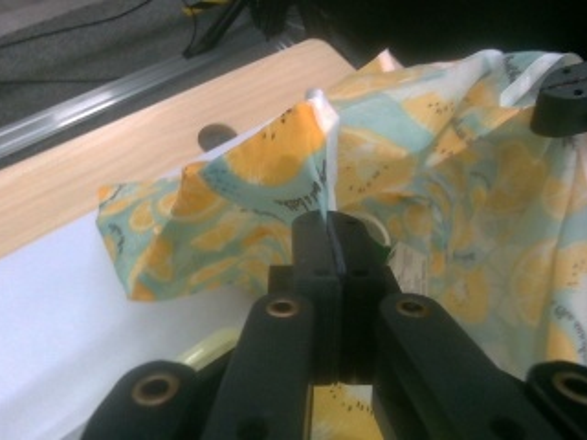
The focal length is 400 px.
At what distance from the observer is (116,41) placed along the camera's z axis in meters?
1.376

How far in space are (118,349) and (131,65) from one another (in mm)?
1262

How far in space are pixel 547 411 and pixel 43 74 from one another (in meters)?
1.534

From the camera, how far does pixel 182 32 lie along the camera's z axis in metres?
1.467

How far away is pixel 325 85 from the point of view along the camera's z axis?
56.6 centimetres

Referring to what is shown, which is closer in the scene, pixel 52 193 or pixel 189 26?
pixel 52 193

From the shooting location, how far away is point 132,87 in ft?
4.245

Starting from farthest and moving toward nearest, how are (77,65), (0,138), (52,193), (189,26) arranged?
1. (189,26)
2. (77,65)
3. (0,138)
4. (52,193)

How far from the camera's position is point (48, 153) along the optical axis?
425mm

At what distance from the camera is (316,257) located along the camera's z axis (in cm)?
8.8

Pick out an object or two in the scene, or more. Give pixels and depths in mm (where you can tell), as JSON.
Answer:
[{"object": "wooden ledge", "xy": [125, 153], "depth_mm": 446}, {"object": "bag", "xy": [448, 184]}]

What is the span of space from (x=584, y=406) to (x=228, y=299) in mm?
344

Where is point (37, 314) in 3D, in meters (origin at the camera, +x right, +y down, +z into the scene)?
(-0.218, 0.081, 0.333)

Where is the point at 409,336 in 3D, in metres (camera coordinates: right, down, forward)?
(0.019, 0.019, 0.064)

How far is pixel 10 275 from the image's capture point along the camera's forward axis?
34.1cm

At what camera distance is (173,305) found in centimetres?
36.3

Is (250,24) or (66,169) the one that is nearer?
(66,169)
